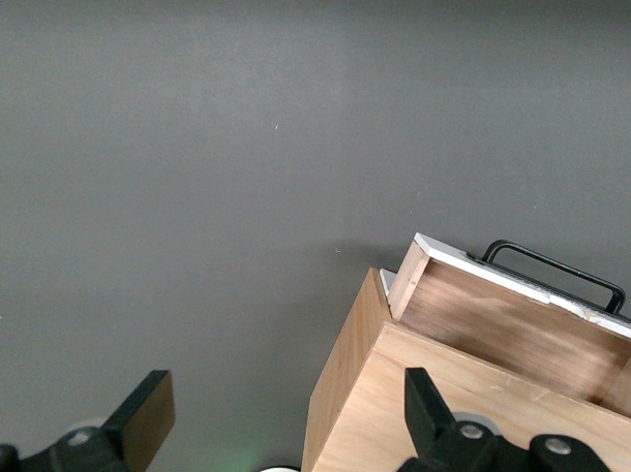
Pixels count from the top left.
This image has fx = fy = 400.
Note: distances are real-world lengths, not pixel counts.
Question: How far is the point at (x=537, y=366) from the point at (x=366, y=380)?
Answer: 8.6 inches

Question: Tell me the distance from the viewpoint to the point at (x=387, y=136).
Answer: 22.7 inches

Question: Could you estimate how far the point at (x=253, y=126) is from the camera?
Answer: 23.0 inches

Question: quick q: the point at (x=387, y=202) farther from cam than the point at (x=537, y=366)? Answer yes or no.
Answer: yes

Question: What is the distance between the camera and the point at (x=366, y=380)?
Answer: 16.9 inches

